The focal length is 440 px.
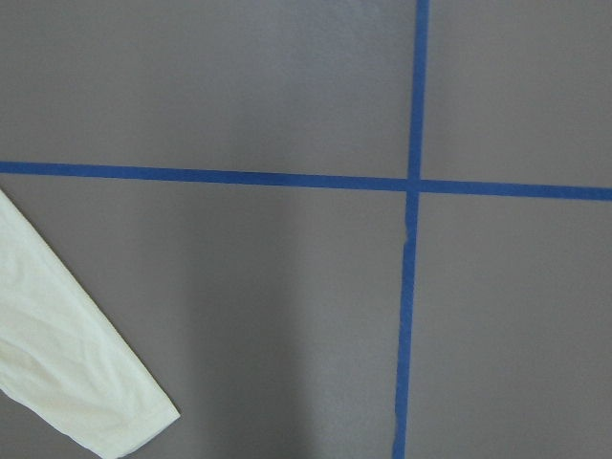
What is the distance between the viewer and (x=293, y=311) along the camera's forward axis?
1.165ft

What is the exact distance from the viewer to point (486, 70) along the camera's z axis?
343 millimetres

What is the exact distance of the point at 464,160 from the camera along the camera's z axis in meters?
0.34

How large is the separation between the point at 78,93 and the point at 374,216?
0.26 metres

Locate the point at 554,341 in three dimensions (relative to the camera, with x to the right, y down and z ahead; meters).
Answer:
(0.193, 0.089, 0.344)

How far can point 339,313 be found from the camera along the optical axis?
0.35 meters

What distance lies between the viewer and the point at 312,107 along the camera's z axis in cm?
35.1

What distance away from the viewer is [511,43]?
34.1 cm

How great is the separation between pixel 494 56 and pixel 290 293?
24.4 cm

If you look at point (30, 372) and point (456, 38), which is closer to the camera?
point (456, 38)

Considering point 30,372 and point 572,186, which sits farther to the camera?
point 30,372

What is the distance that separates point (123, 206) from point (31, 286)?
103 mm

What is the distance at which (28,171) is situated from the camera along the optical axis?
1.197ft

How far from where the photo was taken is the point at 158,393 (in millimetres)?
361

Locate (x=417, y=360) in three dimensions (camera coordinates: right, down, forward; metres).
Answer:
(0.087, 0.105, 0.350)

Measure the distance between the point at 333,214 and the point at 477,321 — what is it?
0.14m

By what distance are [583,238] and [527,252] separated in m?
0.04

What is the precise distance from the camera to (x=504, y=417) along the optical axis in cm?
34.8

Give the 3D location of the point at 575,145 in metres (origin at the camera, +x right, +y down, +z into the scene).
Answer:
(0.207, -0.063, 0.340)

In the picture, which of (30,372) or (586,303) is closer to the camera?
(586,303)

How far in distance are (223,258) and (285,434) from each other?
151 mm
